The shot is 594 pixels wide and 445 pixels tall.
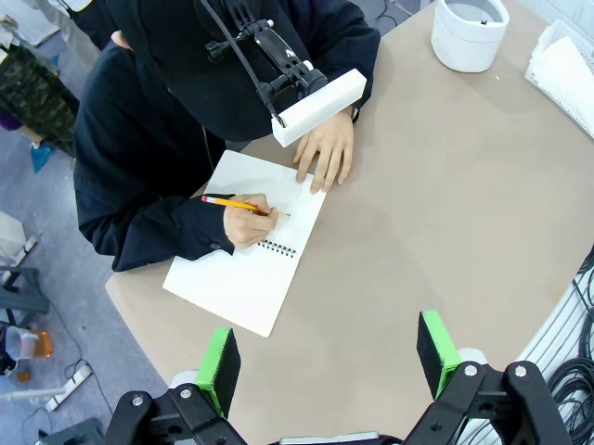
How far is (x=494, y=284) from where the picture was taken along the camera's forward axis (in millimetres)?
467

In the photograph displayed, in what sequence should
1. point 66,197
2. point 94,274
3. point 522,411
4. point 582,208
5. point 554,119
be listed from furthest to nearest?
point 66,197, point 94,274, point 554,119, point 582,208, point 522,411

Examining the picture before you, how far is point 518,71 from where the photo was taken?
0.550 m

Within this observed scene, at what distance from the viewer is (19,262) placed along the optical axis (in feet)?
5.531

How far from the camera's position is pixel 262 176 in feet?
1.887

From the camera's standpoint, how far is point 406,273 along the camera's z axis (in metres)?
0.496

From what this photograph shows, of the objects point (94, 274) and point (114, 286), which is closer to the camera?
point (114, 286)

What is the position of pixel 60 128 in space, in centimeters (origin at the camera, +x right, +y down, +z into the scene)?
(-128.6, -54.0, 146.0)

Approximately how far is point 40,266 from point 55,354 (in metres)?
0.556

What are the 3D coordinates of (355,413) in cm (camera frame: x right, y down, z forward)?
(8.9, 28.5, 45.4)

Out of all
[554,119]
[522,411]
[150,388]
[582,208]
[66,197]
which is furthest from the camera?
[66,197]

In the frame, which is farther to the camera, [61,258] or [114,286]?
[61,258]

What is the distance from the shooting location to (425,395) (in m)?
0.443

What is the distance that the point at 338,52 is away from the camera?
0.540 m

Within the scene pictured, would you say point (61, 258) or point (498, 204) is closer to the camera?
point (498, 204)

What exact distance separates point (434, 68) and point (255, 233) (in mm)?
475

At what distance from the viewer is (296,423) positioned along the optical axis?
1.518 ft

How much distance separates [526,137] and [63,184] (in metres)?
2.289

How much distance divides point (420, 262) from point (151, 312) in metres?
0.464

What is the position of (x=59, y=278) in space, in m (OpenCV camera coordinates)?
(-1.375, 0.299, 1.600)

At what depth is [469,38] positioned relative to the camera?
47.7cm

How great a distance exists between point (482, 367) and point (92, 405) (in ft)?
6.411

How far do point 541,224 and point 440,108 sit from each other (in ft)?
0.915
